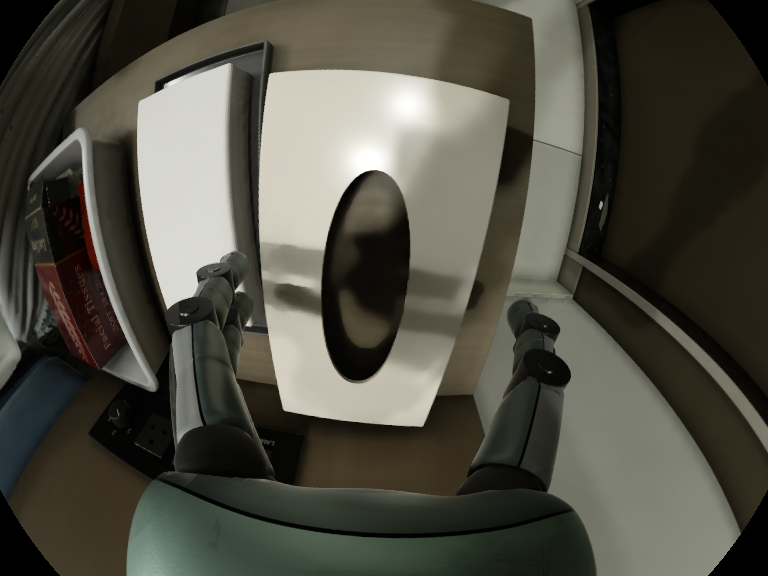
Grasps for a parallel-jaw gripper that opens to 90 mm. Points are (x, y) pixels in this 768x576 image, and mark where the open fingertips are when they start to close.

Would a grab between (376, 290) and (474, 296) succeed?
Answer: Yes

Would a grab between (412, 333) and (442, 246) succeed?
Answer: No

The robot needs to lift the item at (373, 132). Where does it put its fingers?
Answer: [[379, 280], [478, 275]]

